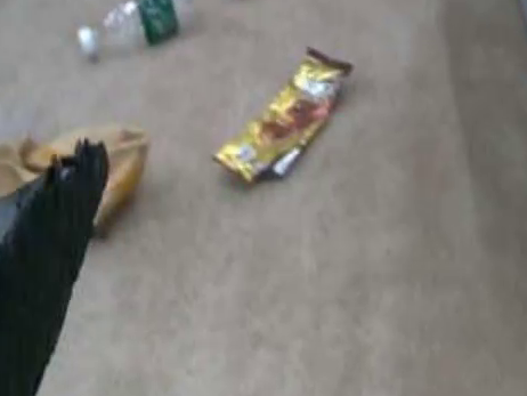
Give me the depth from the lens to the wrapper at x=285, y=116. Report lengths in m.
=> 0.713
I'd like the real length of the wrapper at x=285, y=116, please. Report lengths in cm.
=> 20.0
